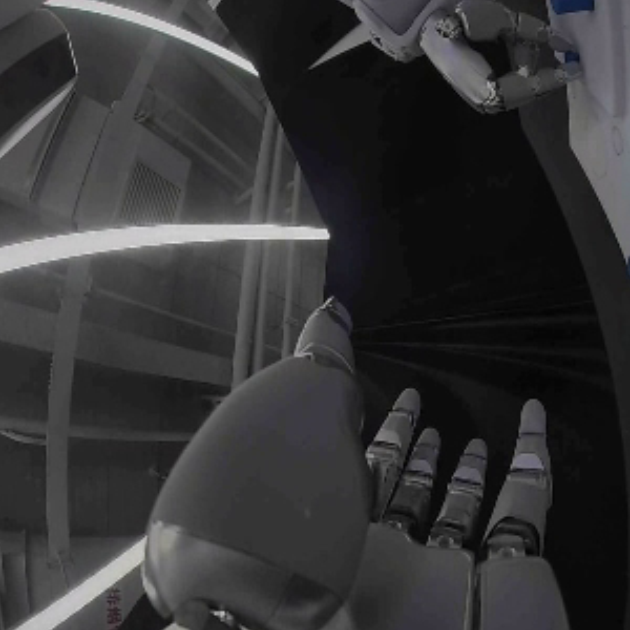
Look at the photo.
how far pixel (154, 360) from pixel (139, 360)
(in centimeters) 11 cm
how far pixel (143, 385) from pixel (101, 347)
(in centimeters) 50 cm
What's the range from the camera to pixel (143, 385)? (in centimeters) 202 cm
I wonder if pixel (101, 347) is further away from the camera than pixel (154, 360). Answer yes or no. no
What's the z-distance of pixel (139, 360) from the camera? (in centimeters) 178 cm
